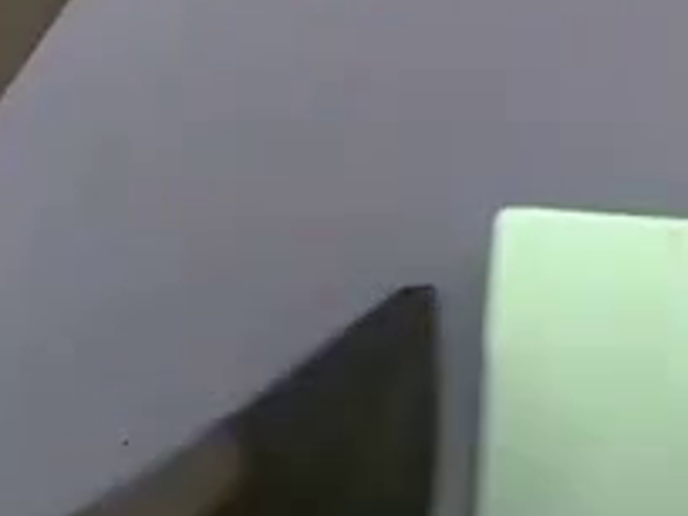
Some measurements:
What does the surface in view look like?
A plain, smooth grey surface
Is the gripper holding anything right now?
No, nothing appears to be held
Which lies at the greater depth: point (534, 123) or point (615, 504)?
point (534, 123)
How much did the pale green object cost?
I can't tell its price from a photo.
